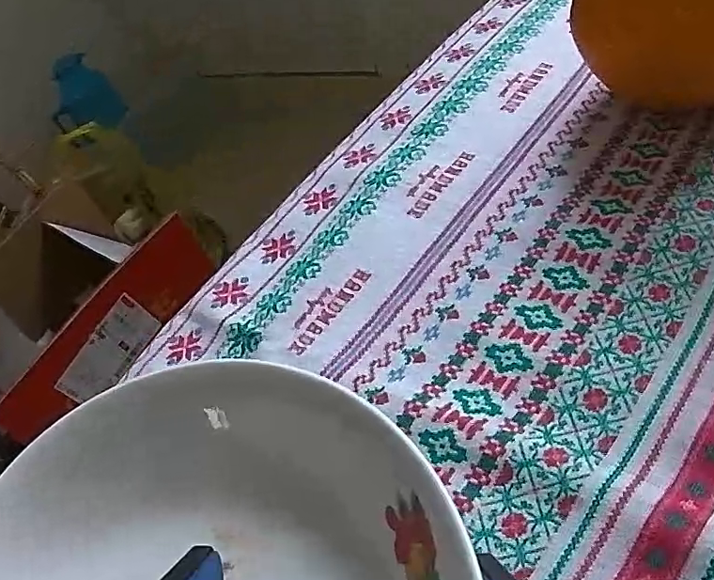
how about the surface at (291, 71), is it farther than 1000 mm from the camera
yes
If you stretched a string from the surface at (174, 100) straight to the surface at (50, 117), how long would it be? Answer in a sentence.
The vector from the surface at (174, 100) to the surface at (50, 117) has a length of 30.5 cm.
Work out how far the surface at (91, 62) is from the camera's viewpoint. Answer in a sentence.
Along the camera's viewing axis, the surface at (91, 62) is 157.6 cm out.
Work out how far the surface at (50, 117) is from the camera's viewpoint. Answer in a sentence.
The depth of the surface at (50, 117) is 153.3 cm.
